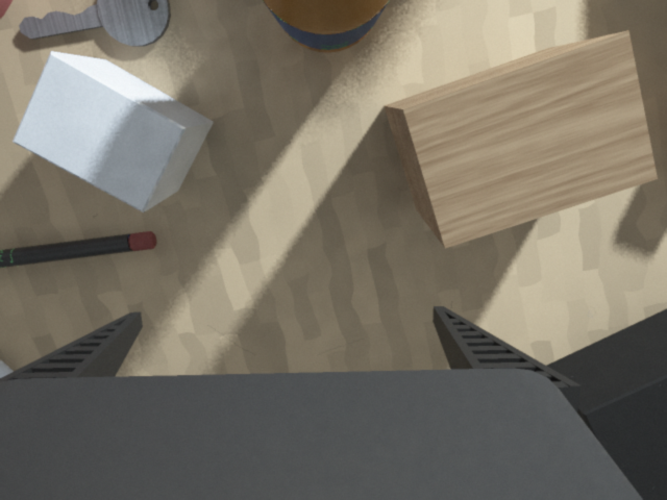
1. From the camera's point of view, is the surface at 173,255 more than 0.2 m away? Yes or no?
Yes
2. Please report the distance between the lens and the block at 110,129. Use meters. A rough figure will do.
0.18
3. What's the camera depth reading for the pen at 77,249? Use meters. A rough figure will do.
0.23
